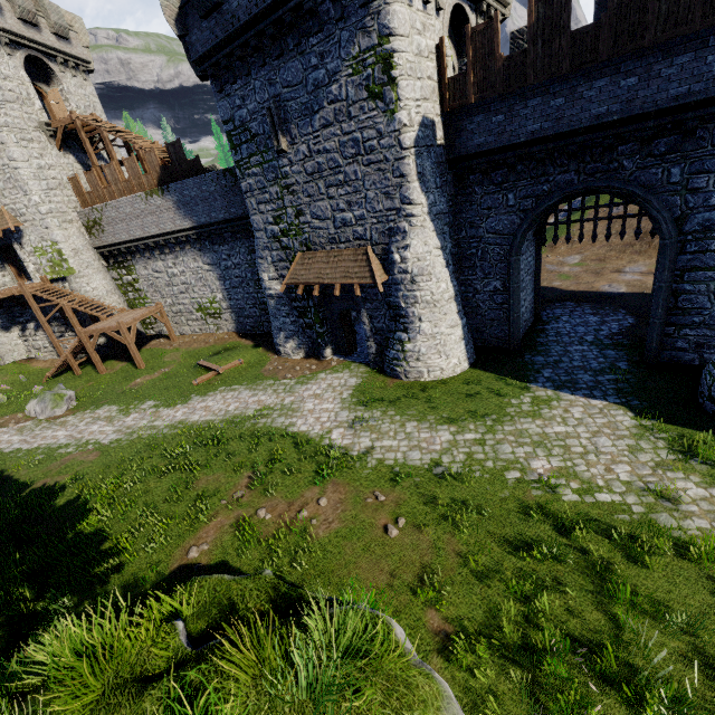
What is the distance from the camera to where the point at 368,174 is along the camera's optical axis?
1372cm

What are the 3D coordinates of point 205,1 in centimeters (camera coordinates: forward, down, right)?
(1358, -1351, -579)

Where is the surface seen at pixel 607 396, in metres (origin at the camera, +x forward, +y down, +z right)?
(12.41, 1.34, 8.66)

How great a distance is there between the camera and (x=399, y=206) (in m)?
13.5

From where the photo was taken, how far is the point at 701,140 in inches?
416

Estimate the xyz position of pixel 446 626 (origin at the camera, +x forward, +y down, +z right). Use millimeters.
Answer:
(7039, 5290, 1749)

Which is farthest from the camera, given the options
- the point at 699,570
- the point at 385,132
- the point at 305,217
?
the point at 305,217

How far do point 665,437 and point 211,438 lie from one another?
1556 cm

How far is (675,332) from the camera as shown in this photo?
1296 cm

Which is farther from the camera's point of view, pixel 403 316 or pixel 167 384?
pixel 167 384

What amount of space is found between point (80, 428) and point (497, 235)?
21.7 meters

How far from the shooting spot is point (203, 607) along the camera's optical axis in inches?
206

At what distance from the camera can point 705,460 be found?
9.31 meters

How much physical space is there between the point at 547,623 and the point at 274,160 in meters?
18.3

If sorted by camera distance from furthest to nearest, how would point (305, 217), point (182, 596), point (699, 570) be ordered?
1. point (305, 217)
2. point (699, 570)
3. point (182, 596)

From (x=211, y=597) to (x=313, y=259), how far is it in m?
14.2

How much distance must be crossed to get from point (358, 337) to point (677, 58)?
16.4 m

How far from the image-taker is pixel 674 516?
8141 mm

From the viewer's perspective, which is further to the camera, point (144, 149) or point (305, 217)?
point (144, 149)

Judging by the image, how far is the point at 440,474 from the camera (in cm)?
1062

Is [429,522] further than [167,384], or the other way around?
[167,384]

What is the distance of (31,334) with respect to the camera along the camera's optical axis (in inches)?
1100

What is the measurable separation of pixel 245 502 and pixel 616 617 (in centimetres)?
944
